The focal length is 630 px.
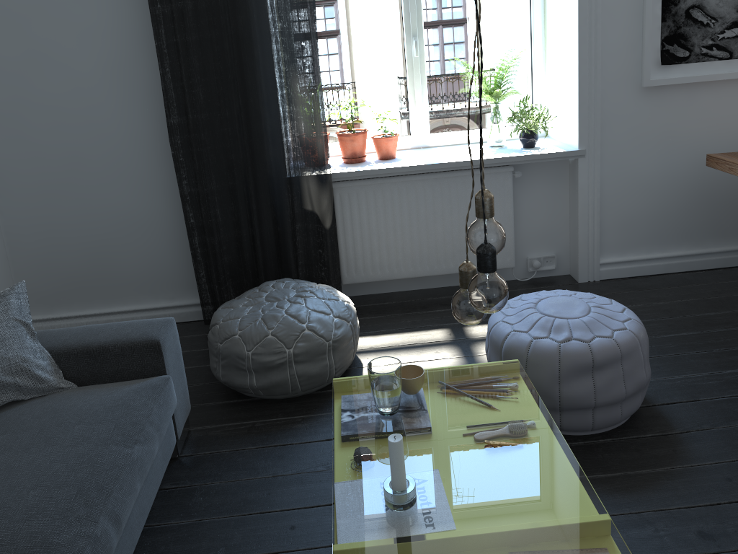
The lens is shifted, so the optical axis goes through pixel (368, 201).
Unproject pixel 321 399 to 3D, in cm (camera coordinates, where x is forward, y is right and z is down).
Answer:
(266, -20, 83)

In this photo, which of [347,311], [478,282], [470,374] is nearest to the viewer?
[478,282]

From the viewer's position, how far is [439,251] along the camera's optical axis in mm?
3571

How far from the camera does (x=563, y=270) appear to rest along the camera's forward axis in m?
3.74

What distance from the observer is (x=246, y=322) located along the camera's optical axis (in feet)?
8.74

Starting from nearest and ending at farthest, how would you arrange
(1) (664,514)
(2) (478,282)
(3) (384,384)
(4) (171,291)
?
(2) (478,282) < (3) (384,384) < (1) (664,514) < (4) (171,291)

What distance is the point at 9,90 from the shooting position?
10.6 feet

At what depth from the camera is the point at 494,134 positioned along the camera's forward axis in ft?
12.0

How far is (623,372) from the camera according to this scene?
2214mm

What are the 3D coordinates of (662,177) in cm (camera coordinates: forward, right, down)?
(352, 163, -13)

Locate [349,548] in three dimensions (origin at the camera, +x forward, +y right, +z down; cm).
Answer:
(1034, -32, 565)

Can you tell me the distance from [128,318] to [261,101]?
4.72 ft

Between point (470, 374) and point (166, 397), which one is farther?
point (470, 374)

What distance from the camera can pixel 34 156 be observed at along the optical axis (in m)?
3.30

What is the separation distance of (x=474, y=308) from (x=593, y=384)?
1.18 meters

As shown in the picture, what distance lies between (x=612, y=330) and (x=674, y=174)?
5.28 ft

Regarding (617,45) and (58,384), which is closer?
(58,384)

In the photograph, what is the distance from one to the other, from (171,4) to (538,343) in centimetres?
226

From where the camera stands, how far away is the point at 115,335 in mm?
2271

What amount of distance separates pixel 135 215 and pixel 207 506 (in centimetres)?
177

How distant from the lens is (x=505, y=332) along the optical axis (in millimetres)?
2364

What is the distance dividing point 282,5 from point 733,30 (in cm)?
235

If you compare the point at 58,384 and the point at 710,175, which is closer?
the point at 58,384
